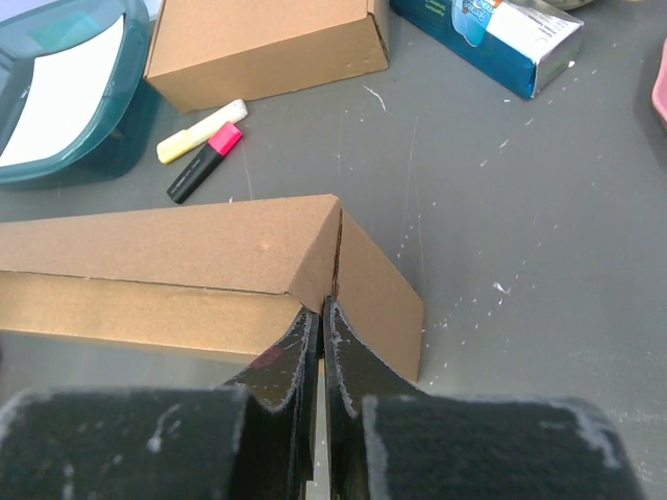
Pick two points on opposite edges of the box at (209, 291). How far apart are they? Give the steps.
Actual size ≈ 6.8 cm
Edges: (203, 355), (219, 204)
Apparent size = √((219 − 203)² + (355 − 204)²) = 152 px
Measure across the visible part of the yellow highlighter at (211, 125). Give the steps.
Actual size ≈ 11.9 cm
Edges: (157, 156), (245, 106)
Apparent size = √((245 − 157)² + (156 − 106)²) = 101 px
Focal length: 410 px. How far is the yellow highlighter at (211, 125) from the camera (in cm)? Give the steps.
Depth = focal length × actual size / apparent size = 410 × 11.9 / 101 = 48.3 cm
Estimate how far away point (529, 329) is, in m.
0.287
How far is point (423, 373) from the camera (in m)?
0.304
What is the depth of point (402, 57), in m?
0.401
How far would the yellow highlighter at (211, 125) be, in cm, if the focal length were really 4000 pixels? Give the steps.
Depth = focal length × actual size / apparent size = 4000 × 11.9 / 101 = 471.3 cm
